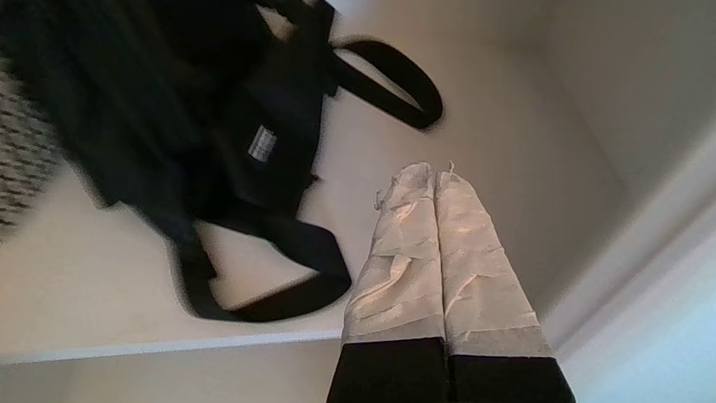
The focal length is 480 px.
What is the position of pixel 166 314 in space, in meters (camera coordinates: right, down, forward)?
(-0.166, 0.098, 0.424)

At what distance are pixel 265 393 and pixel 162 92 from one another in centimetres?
61.8

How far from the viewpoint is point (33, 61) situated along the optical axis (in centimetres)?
36.4

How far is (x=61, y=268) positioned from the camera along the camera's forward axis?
44.3 cm

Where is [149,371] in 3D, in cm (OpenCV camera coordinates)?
(-35.4, 29.1, 83.0)

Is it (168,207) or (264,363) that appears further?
(264,363)

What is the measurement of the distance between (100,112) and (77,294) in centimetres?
16.3

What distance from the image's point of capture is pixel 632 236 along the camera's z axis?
0.537 meters

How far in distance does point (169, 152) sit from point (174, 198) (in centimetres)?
3.9

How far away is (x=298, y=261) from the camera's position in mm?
457

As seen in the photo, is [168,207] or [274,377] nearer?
[168,207]

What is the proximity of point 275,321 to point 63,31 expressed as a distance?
10.97 inches

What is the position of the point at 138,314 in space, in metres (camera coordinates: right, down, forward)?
(-0.189, 0.098, 0.421)

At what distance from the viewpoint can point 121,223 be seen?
1.591 ft

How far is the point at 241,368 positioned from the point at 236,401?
0.059 meters

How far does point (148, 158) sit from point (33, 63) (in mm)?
103

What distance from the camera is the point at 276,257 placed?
46.9 cm

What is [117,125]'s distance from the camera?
1.268ft

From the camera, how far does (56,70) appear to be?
369 millimetres

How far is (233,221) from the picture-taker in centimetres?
44.6
